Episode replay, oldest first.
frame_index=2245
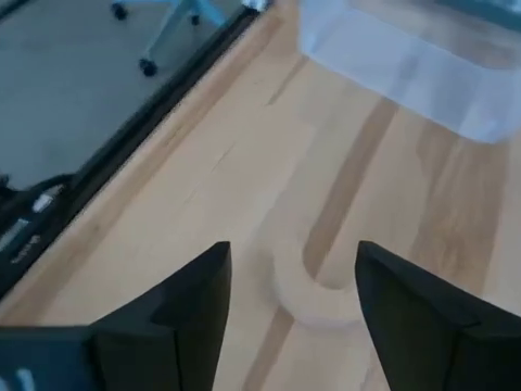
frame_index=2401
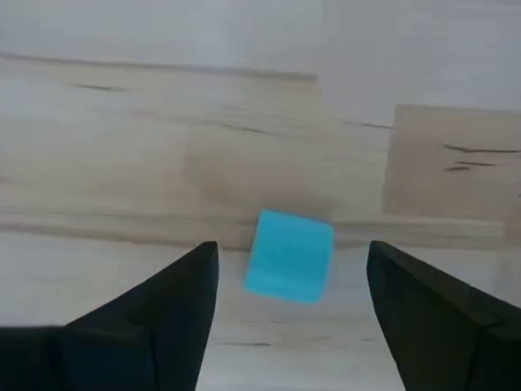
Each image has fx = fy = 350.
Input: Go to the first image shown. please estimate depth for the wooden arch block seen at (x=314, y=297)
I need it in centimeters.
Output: Close to 20.0 centimeters.
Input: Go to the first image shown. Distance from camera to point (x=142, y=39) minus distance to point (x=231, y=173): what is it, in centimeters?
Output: 96.0 centimeters farther.
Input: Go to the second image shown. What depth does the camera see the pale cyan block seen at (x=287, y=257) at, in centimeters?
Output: The pale cyan block seen at (x=287, y=257) sits about 14.2 centimeters away.
